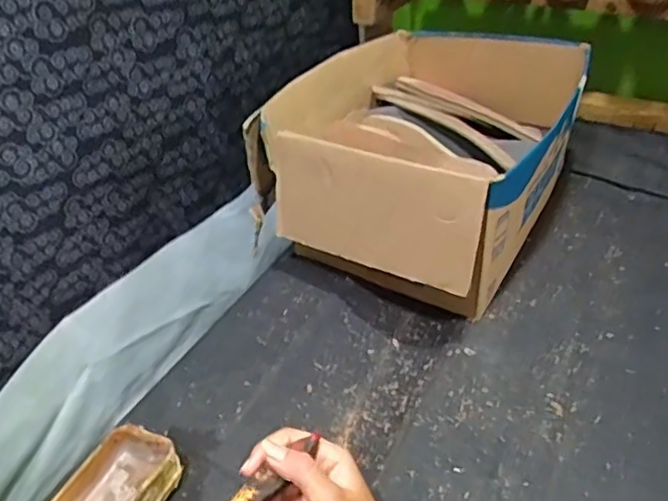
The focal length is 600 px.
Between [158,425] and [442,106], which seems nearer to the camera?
[158,425]

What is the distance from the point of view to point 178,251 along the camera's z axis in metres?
0.870

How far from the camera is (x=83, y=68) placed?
2.144ft

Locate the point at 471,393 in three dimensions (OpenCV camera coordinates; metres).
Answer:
(0.129, 0.134, 0.563)

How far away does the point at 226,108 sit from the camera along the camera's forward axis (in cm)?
85.0

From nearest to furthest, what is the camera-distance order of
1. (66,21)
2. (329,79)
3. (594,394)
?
(594,394)
(66,21)
(329,79)

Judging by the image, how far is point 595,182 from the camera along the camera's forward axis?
820mm

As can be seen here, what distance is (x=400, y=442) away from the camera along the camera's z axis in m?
0.529

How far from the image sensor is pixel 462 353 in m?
0.601

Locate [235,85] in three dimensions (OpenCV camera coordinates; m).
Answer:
(-0.140, -0.235, 0.854)

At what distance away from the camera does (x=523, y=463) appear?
50.7 cm

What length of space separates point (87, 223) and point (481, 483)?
524 mm

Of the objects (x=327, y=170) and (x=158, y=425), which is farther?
(x=327, y=170)

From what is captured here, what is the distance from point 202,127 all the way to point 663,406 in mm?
634

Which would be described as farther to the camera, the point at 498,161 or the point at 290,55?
the point at 290,55

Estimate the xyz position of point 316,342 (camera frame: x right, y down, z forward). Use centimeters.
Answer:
(-1.9, 9.8, 63.9)

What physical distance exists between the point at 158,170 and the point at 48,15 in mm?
230

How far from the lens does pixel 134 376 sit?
2.865 ft

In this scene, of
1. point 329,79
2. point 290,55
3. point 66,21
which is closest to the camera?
point 66,21

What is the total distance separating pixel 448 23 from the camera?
50.88 inches

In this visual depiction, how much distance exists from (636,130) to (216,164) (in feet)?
2.106

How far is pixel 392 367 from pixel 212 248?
1.366 ft

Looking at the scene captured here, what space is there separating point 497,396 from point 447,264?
0.131 meters
